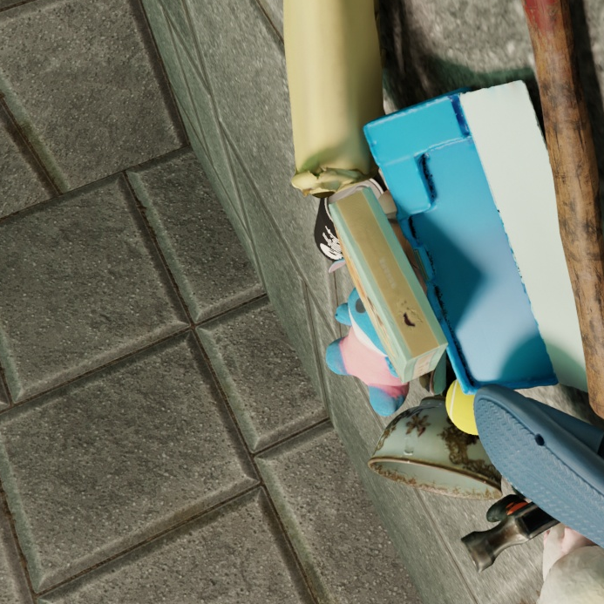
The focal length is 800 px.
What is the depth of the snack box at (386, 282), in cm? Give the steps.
Edge pixels: (349, 187), (425, 374)
True size ≈ 18.0 cm
Apparent size = sqrt((425 - 349)^2 + (374 - 187)^2) = 202 px
Depth = focal length * true size / apparent size = 800 * 18.0 / 202 = 71.3 cm
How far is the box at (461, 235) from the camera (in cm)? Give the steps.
Edge pixels: (445, 94), (544, 386)
True size ≈ 23.4 cm
Apparent size = sqrt((544 - 445)^2 + (386 - 94)^2) = 308 px
Depth = focal length * true size / apparent size = 800 * 23.4 / 308 = 60.8 cm
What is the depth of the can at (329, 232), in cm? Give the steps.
Edge pixels: (378, 173), (326, 259)
True size ≈ 12.2 cm
Apparent size = sqrt((378 - 326)^2 + (259 - 173)^2) = 100 px
Depth = focal length * true size / apparent size = 800 * 12.2 / 100 = 97.6 cm
